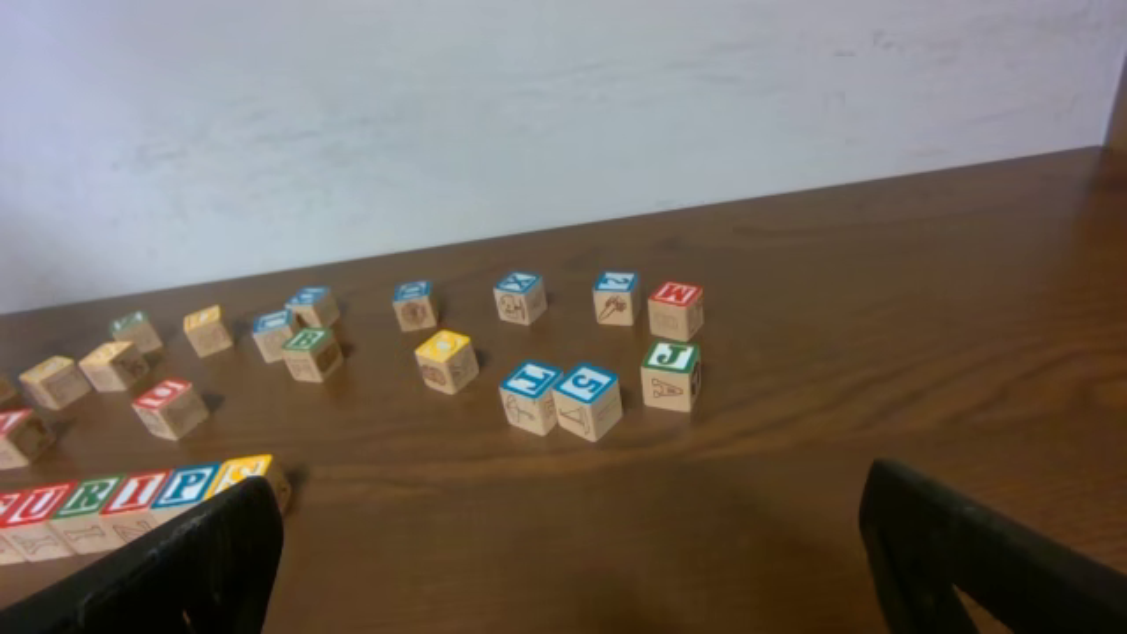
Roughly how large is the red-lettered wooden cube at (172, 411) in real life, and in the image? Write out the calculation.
True size ≈ 4.1 cm
Endpoints: (155, 386), (187, 432)
Apparent size = √((187 - 155)² + (432 - 386)²) = 56 px
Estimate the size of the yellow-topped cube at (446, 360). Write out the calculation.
True size ≈ 4.4 cm
Endpoints: (438, 333), (457, 392)
Apparent size = √((457 - 438)² + (392 - 333)²) = 62 px
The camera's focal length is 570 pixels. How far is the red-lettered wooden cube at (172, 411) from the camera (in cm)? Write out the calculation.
Distance from the camera = focal length × true size / apparent size = 570 × 4.1 / 56 = 41.7 cm
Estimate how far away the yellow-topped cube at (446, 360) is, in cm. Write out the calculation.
Distance from the camera = focal length × true size / apparent size = 570 × 4.4 / 62 = 40.5 cm
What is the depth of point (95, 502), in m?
0.315
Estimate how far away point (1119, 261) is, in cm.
40.6
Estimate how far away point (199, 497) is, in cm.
30.6
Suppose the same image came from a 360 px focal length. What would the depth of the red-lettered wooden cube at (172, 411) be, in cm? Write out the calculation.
Distance from the camera = focal length × true size / apparent size = 360 × 4.1 / 56 = 26.4 cm
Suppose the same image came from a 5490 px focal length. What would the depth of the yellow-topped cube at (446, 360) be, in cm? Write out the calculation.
Distance from the camera = focal length × true size / apparent size = 5490 × 4.4 / 62 = 389.6 cm
